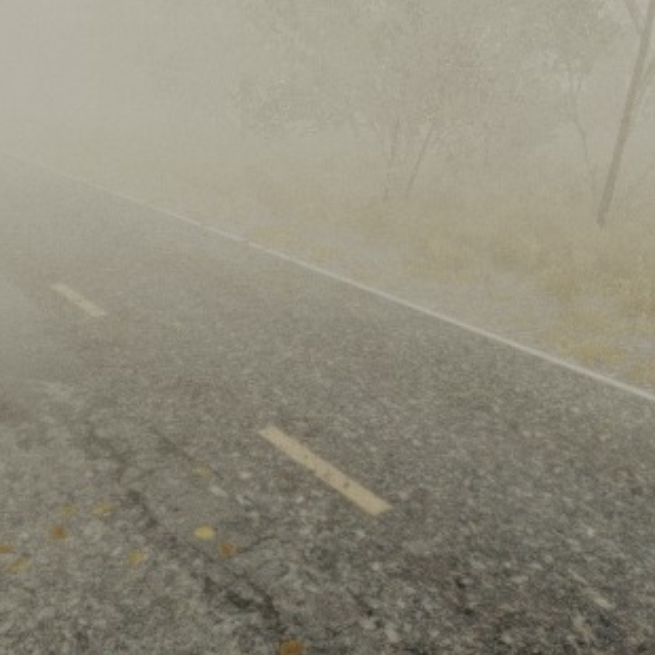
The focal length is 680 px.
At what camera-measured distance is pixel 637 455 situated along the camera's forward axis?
546 cm

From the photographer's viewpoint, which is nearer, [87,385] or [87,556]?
[87,556]

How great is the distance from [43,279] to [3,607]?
21.2 ft

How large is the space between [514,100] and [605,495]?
16.2 metres

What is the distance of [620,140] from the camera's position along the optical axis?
13557 millimetres

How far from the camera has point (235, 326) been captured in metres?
8.06

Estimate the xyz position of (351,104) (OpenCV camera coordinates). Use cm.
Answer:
(56, -456, 1539)

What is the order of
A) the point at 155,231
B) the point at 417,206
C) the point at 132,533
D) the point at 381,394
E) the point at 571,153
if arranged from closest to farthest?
the point at 132,533, the point at 381,394, the point at 155,231, the point at 417,206, the point at 571,153

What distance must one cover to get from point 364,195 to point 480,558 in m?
14.3

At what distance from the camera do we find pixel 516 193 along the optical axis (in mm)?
17871

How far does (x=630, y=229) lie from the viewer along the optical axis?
13384 mm

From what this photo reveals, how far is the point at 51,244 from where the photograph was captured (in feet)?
37.4

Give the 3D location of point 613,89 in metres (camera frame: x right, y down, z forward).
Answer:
(10.84, -8.66, 26.89)

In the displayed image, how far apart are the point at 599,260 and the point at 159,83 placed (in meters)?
18.0

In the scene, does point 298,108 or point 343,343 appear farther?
point 298,108

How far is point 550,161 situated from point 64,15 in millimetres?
31613

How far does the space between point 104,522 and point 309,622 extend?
170 centimetres

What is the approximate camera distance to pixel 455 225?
1364 centimetres

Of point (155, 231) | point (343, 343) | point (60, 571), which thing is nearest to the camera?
point (60, 571)

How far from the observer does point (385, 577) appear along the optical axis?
3949 mm

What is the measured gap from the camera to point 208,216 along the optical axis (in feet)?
49.1

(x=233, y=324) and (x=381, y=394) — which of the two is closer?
(x=381, y=394)
